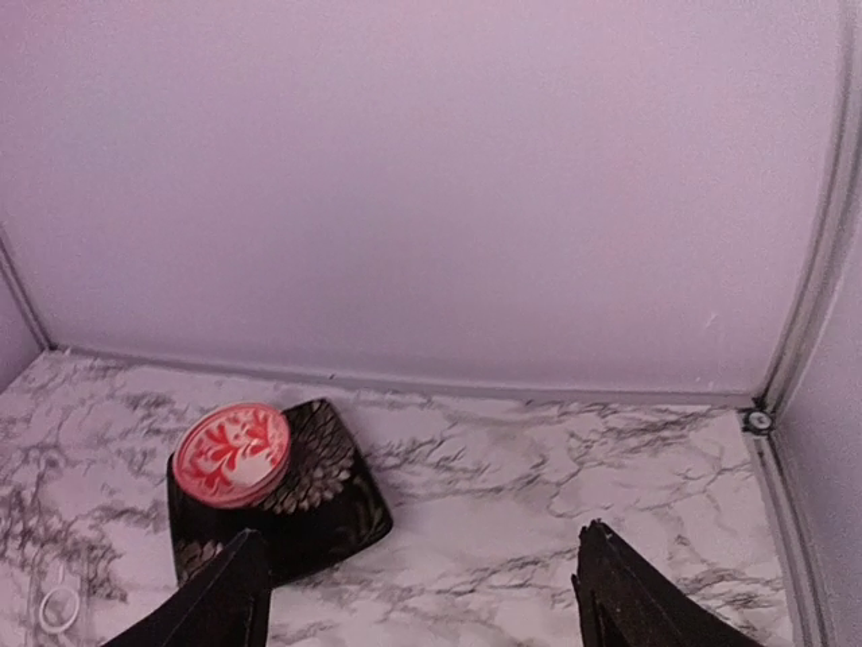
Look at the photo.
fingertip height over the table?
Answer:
To bring its tips level with the table, the hand must descend 25.6cm.
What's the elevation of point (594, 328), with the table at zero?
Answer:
Relative to the table, the height of point (594, 328) is 7.2cm.
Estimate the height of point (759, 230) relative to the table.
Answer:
Point (759, 230) is 19.0cm above the table.
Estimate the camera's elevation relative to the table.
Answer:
The lens's height over the table is 35.0cm.
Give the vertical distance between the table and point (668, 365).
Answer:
Point (668, 365) is 2.7cm above the table.
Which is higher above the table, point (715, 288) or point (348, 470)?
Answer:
The one that's higher is point (715, 288).
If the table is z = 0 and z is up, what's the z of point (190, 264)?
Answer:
Measured up from the table, point (190, 264) is at 14.7cm.
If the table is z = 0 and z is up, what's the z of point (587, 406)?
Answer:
Relative to the table, the height of point (587, 406) is 0.0cm.
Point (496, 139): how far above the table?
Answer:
Relative to the table, the height of point (496, 139) is 26.4cm.
